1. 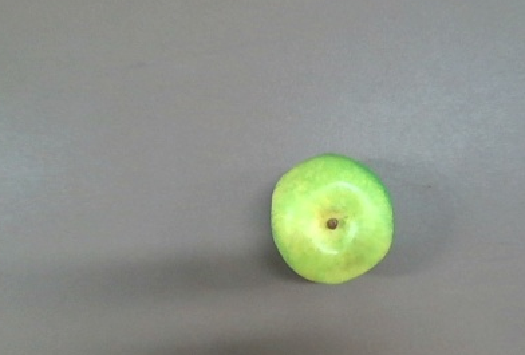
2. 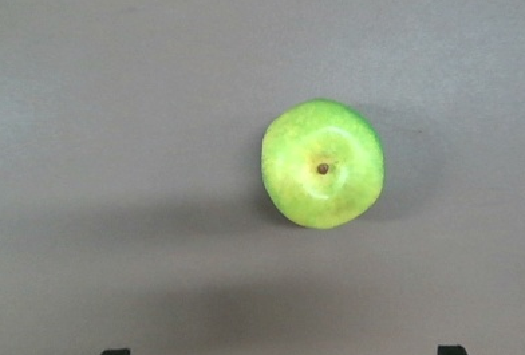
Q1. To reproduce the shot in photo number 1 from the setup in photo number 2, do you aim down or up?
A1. Up.

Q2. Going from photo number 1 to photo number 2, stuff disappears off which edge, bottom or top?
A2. Top.

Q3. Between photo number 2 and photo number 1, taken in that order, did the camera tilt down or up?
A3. Up.

